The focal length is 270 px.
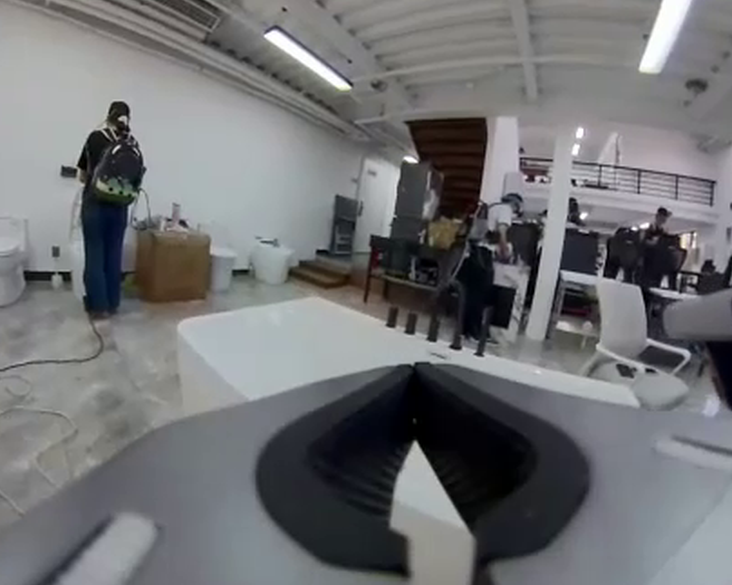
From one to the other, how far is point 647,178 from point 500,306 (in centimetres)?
792.5

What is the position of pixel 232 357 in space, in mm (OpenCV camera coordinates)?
(-384, 196, 779)

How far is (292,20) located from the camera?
1.78 m

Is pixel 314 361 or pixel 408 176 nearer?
pixel 314 361

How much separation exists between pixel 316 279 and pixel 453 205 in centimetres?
252.0

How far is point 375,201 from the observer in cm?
543.6

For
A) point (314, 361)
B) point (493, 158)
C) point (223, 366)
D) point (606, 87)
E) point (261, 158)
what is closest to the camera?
point (223, 366)

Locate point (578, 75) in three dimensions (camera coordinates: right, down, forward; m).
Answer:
(2.073, -2.071, 1.633)

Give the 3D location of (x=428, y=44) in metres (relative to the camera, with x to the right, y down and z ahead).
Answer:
(0.534, -2.333, 1.870)

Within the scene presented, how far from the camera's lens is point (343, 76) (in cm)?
231.0

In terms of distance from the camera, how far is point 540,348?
247.1cm

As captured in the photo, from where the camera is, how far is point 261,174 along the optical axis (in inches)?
132.84

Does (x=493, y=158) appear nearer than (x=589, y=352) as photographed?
No

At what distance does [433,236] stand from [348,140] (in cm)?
266.0

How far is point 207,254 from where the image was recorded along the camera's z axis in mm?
2437

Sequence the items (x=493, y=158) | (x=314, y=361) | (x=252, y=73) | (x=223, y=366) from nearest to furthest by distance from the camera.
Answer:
1. (x=223, y=366)
2. (x=314, y=361)
3. (x=252, y=73)
4. (x=493, y=158)

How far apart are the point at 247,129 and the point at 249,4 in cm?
156.0

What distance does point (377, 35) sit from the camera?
1879 millimetres

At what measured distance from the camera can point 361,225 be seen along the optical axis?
527.5 cm

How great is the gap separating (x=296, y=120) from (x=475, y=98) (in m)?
2.56

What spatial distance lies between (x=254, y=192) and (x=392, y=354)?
3.21 metres

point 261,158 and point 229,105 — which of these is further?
point 261,158

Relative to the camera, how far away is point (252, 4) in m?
1.57
